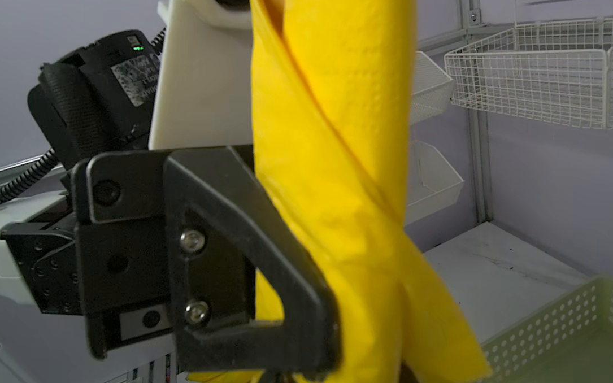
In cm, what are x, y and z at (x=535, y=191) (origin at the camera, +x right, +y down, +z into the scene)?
(45.7, -0.1, 73.0)

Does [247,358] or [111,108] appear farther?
[111,108]

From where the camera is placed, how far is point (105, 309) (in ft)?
0.44

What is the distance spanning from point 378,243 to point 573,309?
0.60 metres

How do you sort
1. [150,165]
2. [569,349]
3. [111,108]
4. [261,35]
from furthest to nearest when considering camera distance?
[569,349], [111,108], [150,165], [261,35]

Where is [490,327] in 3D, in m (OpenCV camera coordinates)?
(0.296, 0.203, 0.605)

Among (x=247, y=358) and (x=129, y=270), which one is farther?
(x=129, y=270)

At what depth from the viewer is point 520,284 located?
664mm

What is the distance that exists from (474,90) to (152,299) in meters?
0.58

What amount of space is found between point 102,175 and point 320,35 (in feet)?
0.28

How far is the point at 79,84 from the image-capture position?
0.19 meters

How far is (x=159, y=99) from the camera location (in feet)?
0.45

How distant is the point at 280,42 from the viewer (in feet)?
0.25

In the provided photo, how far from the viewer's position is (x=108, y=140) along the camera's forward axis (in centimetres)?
19.4

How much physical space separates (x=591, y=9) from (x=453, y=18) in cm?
25.8

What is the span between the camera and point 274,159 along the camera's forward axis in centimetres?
8.4

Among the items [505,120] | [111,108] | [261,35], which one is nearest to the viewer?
[261,35]

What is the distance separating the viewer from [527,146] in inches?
28.07

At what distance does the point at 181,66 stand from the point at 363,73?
0.293 feet

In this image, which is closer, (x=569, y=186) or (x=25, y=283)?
(x=25, y=283)

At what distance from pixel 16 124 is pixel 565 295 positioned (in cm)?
81.1

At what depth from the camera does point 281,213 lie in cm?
9.1

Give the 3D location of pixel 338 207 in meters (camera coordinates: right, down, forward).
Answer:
(0.006, 0.003, 0.070)
